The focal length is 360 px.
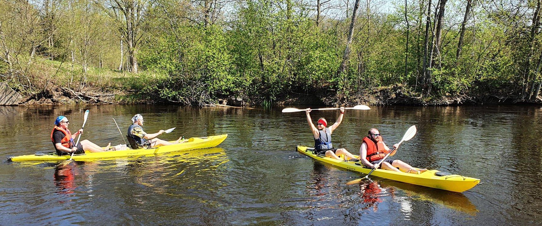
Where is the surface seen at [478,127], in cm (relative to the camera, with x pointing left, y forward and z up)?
(-782, 1356, -55)

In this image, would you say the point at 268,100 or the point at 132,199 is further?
the point at 268,100

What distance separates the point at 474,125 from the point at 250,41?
1323 centimetres

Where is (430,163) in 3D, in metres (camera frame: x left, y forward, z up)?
(-3.72, 8.37, -1.17)

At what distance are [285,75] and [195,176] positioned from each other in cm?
1598

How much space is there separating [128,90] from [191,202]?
2120cm

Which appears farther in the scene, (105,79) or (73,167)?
(105,79)

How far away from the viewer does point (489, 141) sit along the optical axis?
424 inches

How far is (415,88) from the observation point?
2267 cm

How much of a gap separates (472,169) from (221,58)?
627 inches

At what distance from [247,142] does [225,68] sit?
1178 cm

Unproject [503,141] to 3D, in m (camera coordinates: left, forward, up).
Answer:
(-6.92, 10.68, -0.86)

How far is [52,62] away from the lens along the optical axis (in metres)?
22.6

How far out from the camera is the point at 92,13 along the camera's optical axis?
22301mm

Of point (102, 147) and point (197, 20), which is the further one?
point (197, 20)

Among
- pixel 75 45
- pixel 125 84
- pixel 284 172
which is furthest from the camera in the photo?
pixel 125 84

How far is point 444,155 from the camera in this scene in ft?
30.0

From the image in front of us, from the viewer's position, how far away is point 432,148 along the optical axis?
9.97 meters

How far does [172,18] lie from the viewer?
20.7 m

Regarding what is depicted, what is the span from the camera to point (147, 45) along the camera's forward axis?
23.5m

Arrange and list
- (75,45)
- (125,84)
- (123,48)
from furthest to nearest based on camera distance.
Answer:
(123,48) > (125,84) > (75,45)

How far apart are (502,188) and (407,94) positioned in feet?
55.4

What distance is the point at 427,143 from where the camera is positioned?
10618 mm
